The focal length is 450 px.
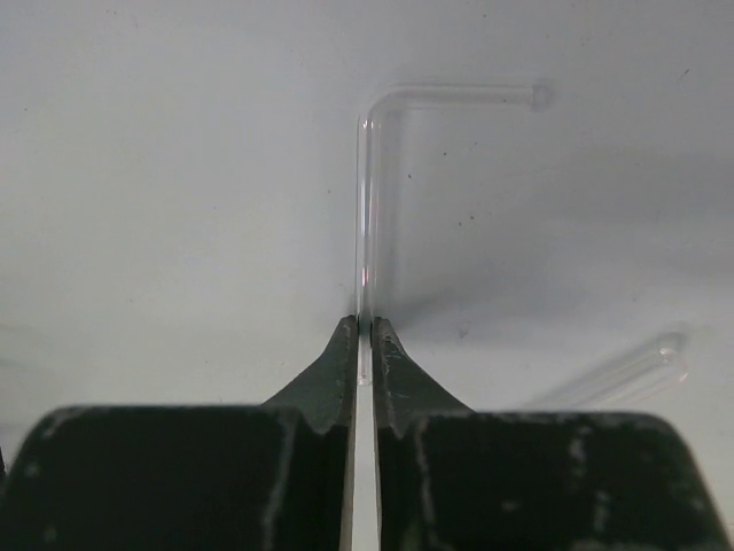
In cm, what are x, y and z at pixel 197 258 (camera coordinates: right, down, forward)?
(-5.6, -0.7, 14.5)

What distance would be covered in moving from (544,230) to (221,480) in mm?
128

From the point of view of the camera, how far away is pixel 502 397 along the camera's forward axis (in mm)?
162

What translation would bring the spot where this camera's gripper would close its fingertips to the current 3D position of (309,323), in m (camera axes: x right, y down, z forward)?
(-0.019, -0.003, 0.003)

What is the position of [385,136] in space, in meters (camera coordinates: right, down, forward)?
(0.004, -0.041, 0.129)

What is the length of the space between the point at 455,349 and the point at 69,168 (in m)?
0.136

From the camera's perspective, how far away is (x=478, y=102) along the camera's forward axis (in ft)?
0.408

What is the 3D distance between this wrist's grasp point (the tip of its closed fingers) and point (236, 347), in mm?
46

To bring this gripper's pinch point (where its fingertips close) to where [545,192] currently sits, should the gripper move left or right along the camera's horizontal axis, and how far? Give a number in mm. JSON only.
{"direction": "right", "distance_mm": 54}

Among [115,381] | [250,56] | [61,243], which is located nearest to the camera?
[250,56]

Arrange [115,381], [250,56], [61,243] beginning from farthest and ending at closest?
1. [115,381]
2. [61,243]
3. [250,56]

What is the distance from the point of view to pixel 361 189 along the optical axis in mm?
135

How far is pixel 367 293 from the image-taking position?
147 mm

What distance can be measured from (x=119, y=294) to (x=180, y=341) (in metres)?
0.025

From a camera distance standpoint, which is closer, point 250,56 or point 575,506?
point 575,506

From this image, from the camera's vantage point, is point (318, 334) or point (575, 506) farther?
point (318, 334)

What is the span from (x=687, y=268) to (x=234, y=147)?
14.5cm

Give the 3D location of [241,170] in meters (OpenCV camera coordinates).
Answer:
(-0.039, -0.032, 0.134)

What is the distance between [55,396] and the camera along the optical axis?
0.168 meters

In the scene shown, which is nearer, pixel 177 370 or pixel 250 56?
pixel 250 56

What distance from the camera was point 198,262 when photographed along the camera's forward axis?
0.145 m

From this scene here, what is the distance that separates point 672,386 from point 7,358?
0.241 m

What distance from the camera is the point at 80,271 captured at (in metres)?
0.148

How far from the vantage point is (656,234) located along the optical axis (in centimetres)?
13.7

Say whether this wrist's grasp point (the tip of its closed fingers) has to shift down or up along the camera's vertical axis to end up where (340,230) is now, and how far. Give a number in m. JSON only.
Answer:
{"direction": "up", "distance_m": 0.033}

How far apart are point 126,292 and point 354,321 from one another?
78 millimetres

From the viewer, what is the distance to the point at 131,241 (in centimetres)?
14.3
